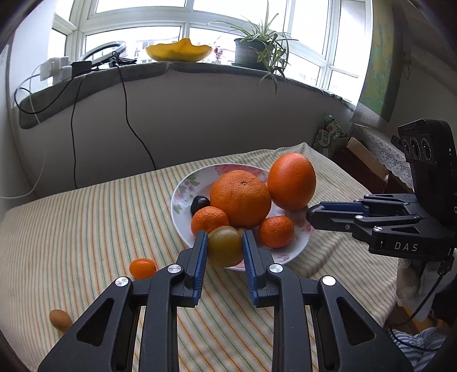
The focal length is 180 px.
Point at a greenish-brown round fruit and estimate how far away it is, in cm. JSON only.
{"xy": [224, 245], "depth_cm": 11.6}
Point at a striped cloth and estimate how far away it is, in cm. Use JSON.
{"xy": [85, 229], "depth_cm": 18.0}
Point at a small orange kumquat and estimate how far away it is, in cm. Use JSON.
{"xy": [142, 267], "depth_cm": 14.6}
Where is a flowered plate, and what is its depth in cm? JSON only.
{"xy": [182, 192], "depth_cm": 22.1}
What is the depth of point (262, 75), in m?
0.46
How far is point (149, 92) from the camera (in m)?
0.34
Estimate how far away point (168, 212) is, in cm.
23.1
